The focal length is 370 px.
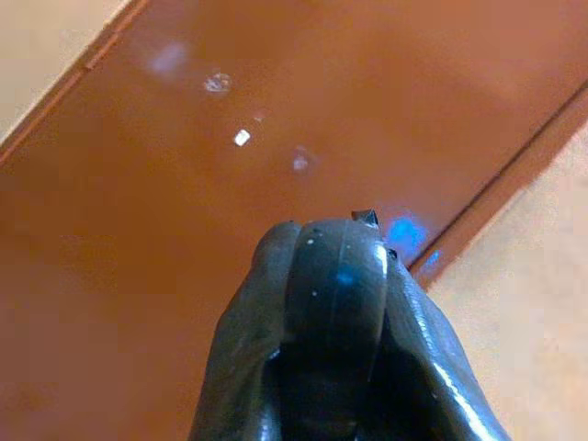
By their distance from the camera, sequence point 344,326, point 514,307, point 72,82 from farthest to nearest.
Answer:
1. point 72,82
2. point 514,307
3. point 344,326

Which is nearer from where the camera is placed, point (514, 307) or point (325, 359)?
point (325, 359)

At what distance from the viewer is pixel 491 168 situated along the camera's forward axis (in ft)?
2.12

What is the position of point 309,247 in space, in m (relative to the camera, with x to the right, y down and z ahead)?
(0.003, 0.006, 0.064)

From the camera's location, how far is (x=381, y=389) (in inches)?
2.41

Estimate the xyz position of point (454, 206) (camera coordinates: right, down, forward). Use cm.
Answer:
(27.8, -1.4, 64.5)

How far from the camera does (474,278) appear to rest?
2.030 ft

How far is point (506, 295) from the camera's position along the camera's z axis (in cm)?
60.0

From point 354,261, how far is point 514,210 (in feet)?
2.22

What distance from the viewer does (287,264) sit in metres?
0.07

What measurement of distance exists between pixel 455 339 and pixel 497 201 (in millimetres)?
657

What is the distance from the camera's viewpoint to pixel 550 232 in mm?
612

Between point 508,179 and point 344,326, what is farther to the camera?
point 508,179

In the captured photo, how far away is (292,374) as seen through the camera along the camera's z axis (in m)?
0.06

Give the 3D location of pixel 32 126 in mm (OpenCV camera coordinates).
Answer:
(-579, -195, 824)

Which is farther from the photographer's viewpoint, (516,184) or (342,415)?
(516,184)

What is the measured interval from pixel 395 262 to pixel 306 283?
0.02 meters

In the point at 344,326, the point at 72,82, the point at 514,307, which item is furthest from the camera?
the point at 72,82

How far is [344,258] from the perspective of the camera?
2.42 inches

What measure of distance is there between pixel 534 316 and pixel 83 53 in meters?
1.00

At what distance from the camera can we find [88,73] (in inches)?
31.91

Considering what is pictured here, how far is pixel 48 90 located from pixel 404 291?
0.97 m

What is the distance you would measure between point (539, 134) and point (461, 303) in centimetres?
32.1
